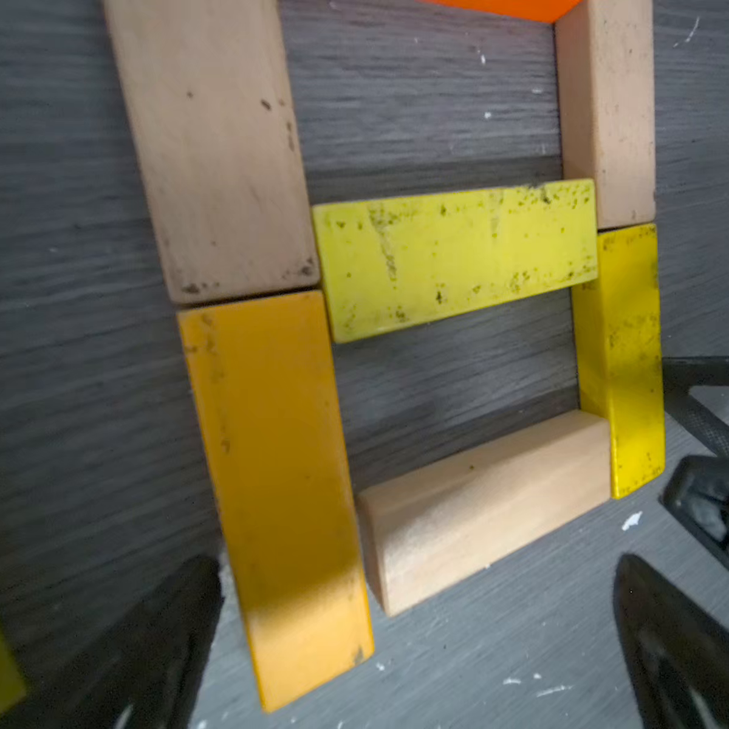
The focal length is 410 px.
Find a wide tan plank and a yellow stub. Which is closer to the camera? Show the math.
Wide tan plank: at (198, 51), depth ≈ 7.5 cm
Yellow stub: at (424, 259), depth ≈ 10.4 cm
Comparison: 7.5 < 10.4
Closer: wide tan plank
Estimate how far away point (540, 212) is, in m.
0.119
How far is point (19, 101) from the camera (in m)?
0.075
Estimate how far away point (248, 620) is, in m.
0.091
